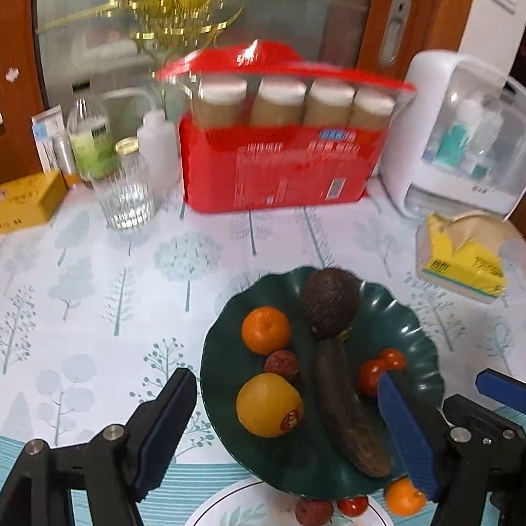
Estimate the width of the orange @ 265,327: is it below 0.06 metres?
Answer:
yep
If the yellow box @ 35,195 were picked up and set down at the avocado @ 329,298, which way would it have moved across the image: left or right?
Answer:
right
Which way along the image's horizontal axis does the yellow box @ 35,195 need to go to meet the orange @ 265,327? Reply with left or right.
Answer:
right
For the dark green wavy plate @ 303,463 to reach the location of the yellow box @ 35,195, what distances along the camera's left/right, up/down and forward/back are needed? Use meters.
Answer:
left 0.426; up 0.311; forward 0.115
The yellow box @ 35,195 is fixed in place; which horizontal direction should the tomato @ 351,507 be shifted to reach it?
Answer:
left
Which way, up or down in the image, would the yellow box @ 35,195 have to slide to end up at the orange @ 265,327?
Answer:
down
